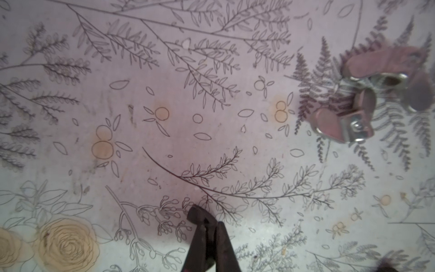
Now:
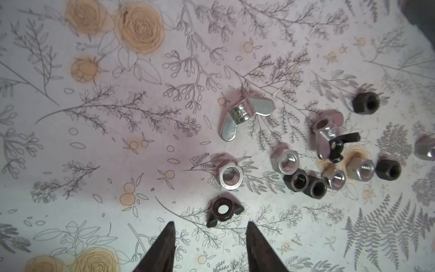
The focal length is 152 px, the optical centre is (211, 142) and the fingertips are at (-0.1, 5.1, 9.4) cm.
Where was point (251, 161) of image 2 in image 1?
out of view
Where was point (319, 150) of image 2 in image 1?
out of view
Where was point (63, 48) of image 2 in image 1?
out of view
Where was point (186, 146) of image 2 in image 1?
out of view
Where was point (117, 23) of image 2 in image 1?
[37, 248]
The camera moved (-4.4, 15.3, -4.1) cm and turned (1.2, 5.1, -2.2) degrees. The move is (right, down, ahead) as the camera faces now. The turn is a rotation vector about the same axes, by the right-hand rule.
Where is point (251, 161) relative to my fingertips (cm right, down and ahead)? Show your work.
Match in image 1: out of view, so can't triangulate
Estimated depth ≈ 15.8 cm
Right of the camera ≈ 4.1 cm
Down from the camera ≈ 1.8 cm
Offset = (right, down, depth) − fingertips = (4.1, 1.8, 15.8) − (-0.1, 5.1, 9.4) = (4.2, -3.3, 6.4) cm
Would the fingertips close on that exact spot? no
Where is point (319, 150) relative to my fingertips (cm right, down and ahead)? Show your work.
Match in image 1: out of view, so can't triangulate
Estimated depth ≈ 15.5 cm
Right of the camera = (x − centre x) × depth ÷ focal length = (319 − 211) × 15.5 ÷ 152 = 11.0 cm
Down from the camera = (y − centre y) × depth ÷ focal length = (150 − 142) × 15.5 ÷ 152 = 0.8 cm
Offset = (right, down, depth) − fingertips = (11.0, 0.8, 15.5) − (-0.1, 5.1, 9.4) = (11.1, -4.3, 6.1) cm
Would the fingertips close on that exact spot? no
